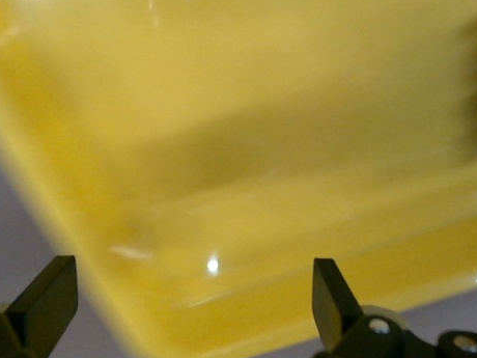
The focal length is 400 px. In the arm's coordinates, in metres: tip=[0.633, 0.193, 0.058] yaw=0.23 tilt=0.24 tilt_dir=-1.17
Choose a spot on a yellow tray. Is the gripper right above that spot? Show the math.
Yellow tray: at (233, 77)
Where the gripper would land: (199, 190)
Gap right in the picture: about 0.019 m
Gap up in the picture: about 0.063 m
Picture right, in the arm's axes = (cos(yaw), sin(yaw)) = (cos(0.23), sin(0.23)) = (0.974, 0.228)
Picture up, in the arm's axes = (-sin(yaw), cos(yaw)) = (-0.228, 0.974)
Move = gap right * picture right + gap up * picture up = 0.019 * (0.974, 0.228) + 0.063 * (-0.228, 0.974) = (0.004, 0.066) m
Goal = tip + move = (0.633, 0.193) + (0.004, 0.066) = (0.637, 0.259) m
Distance to move = sqrt(0.004^2 + 0.066^2) = 0.066 m
Lined up (within 0.02 m)? 0.066 >= 0.02, so no
